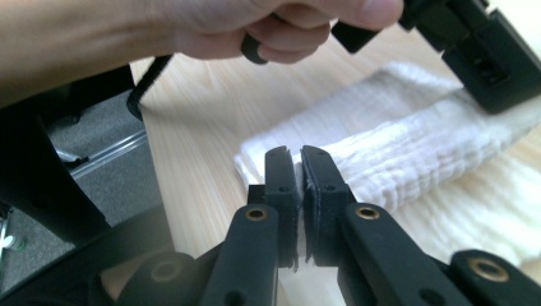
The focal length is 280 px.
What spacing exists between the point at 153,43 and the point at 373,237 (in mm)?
170

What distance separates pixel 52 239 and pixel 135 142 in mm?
497

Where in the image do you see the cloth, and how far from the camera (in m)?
(382, 153), 0.144 m

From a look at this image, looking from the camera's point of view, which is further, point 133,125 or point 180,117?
point 133,125

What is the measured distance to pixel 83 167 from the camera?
49.72 inches

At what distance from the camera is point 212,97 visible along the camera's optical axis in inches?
10.32

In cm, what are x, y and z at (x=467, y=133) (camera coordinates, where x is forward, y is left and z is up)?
(12.9, -9.3, 1.0)

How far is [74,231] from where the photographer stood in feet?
1.305

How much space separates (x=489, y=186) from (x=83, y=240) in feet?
1.619

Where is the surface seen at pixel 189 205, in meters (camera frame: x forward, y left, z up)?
(0.193, 0.056, -0.036)

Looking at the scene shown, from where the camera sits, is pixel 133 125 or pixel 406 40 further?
pixel 133 125

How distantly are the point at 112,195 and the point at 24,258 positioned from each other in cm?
37.2

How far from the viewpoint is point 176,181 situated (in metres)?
0.209

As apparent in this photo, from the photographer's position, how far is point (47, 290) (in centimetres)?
34.8

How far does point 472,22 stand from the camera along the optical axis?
0.365ft

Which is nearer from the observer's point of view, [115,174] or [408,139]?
[408,139]

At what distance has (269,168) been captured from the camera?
0.093 m

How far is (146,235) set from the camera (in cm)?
36.0
